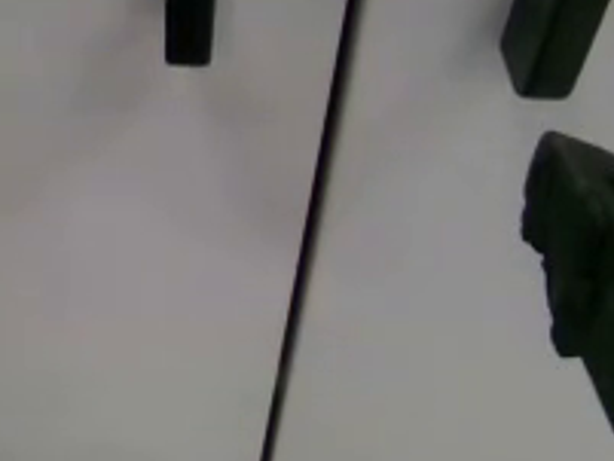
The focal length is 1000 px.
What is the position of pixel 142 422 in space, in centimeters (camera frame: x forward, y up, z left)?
(38.6, -7.5, 6.4)

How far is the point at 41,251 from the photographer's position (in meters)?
0.315

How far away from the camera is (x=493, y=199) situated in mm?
305

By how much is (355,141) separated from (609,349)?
0.177 meters

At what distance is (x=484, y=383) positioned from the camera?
369 mm

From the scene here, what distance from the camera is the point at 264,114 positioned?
27.9cm

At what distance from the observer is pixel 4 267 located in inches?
12.57

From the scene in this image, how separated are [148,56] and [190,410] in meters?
0.166

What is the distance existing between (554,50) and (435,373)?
15.5 centimetres

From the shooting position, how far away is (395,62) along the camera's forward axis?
10.56 inches

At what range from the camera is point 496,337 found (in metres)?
0.351

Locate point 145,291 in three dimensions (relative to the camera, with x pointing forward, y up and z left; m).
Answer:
(0.331, -0.021, 0.054)

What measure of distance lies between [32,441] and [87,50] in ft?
0.647

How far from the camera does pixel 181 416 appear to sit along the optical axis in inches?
15.08

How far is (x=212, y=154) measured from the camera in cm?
28.8

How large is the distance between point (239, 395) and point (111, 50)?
16.0 centimetres

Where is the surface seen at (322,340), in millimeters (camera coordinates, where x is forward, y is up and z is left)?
(352, -37, -3)
